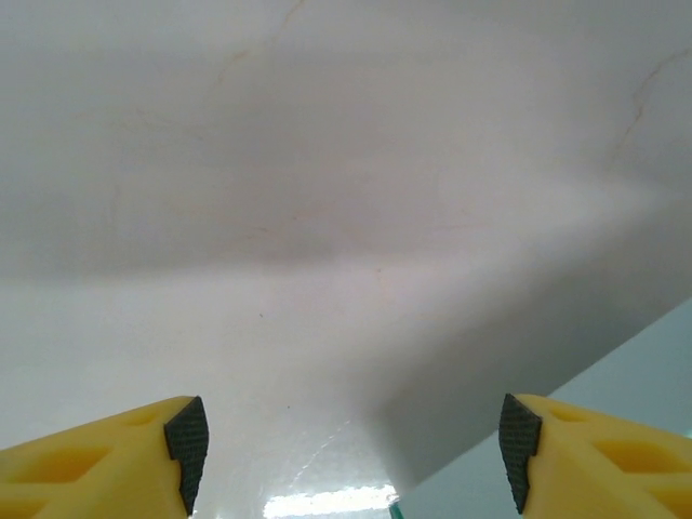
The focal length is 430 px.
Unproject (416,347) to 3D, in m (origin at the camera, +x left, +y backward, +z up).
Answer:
(-0.030, -0.184, -0.038)

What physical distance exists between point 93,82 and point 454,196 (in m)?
0.157

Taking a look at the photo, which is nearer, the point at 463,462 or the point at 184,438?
the point at 184,438

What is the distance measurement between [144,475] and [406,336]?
5.09 inches

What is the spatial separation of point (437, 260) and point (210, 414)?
115mm

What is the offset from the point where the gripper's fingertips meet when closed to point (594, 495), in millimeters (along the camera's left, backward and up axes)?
(-34, 34, 1)

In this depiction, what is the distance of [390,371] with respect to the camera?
0.183 metres

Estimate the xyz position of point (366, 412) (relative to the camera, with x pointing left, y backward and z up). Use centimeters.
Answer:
(-0.8, -18.1, -6.6)

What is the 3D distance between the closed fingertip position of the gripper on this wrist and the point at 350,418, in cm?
9.3

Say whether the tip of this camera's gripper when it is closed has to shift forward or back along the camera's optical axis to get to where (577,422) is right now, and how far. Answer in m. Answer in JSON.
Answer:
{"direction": "back", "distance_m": 0.018}

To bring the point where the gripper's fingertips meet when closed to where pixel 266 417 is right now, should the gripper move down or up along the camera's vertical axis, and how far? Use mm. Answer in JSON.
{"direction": "down", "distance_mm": 31}

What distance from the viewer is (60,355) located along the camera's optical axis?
168 mm

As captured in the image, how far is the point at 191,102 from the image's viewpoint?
175mm

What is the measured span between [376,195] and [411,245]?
0.027 m

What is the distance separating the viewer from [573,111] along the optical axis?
0.194m

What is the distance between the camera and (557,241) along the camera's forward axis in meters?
0.192

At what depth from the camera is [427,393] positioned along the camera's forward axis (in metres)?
0.184

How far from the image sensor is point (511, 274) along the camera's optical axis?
0.621 ft

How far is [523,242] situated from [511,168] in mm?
34

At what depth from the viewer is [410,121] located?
0.607 feet

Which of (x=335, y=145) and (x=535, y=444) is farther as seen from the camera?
(x=335, y=145)

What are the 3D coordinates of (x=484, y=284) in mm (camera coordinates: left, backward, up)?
(-61, -188, -12)

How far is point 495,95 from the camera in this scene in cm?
19.0

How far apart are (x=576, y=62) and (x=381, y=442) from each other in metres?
0.193

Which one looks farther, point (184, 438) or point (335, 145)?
point (335, 145)
